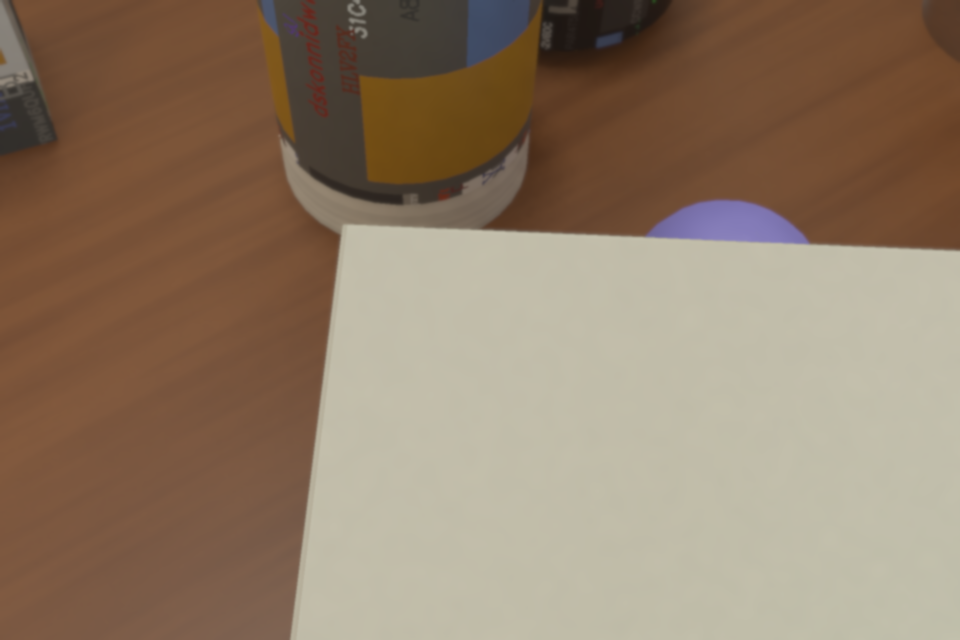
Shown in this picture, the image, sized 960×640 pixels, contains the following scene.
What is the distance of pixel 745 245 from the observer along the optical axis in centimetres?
16.6

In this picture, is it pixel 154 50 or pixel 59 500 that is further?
pixel 154 50

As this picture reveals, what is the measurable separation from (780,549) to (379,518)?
5.0cm

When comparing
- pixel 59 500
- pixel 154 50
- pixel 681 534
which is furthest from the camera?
pixel 154 50

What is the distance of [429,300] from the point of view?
15.9cm

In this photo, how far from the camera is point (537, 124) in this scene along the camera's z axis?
27.4cm

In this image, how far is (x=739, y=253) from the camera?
0.166 m

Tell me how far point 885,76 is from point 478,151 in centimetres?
12.0

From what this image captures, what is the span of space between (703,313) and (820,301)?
0.057ft

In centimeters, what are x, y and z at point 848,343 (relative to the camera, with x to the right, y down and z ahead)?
(5.1, 0.3, 15.7)

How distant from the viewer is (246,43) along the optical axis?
28.7 cm

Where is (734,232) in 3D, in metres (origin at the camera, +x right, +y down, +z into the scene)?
(0.047, -0.016, 0.207)

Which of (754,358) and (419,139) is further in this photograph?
(419,139)

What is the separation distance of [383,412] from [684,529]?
0.136 feet

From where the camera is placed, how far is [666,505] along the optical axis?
143 mm

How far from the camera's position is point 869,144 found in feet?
0.899

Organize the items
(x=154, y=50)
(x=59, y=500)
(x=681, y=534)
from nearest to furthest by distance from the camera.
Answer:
(x=681, y=534), (x=59, y=500), (x=154, y=50)

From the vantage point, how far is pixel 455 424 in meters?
0.148

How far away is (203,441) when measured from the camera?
22.4 cm

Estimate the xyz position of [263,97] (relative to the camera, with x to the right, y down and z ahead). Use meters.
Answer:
(-0.053, -0.055, 0.277)

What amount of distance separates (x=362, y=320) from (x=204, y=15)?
166mm

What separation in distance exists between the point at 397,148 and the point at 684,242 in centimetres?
7.8

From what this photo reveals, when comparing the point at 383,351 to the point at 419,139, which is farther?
the point at 419,139
